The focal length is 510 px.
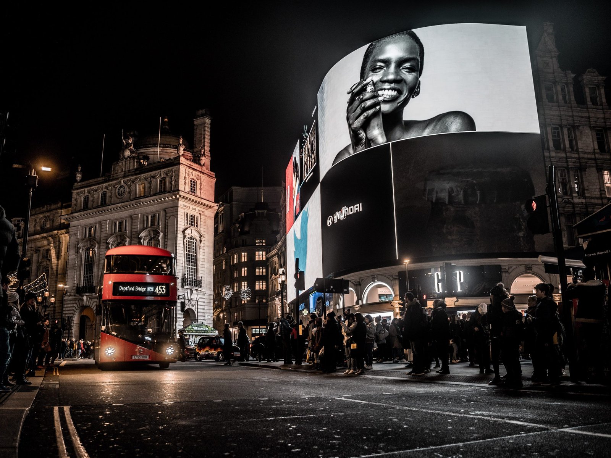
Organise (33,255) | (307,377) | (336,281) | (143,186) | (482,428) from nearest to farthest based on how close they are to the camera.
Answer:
1. (482,428)
2. (307,377)
3. (336,281)
4. (143,186)
5. (33,255)

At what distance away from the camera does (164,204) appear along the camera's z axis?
2416 inches

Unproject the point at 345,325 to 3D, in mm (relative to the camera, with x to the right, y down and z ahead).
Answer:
(1265, 3040, 16062)

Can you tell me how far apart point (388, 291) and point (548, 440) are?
118 ft

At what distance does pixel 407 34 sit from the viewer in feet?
121

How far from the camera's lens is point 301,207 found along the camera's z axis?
49.0 metres

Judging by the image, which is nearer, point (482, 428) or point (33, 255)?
point (482, 428)

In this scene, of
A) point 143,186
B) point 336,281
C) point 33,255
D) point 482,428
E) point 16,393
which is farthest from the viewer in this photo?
point 33,255

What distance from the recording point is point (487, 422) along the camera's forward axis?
4.72 meters

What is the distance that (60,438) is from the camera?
4254 mm

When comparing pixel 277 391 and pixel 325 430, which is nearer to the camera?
pixel 325 430

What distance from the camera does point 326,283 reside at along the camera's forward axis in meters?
18.1

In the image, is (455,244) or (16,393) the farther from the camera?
(455,244)

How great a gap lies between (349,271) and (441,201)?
854cm

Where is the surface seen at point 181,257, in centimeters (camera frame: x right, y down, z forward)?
(-1444, 331, 5944)

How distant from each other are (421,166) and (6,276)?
30.3 m

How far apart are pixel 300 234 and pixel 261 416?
141ft

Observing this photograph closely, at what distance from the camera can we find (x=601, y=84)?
4088 cm

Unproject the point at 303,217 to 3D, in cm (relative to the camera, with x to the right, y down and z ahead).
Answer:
(-20, -105, 4753)

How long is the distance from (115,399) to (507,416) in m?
5.32

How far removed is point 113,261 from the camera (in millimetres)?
19672

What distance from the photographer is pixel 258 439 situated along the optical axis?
4074mm

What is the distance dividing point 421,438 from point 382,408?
1.98 m
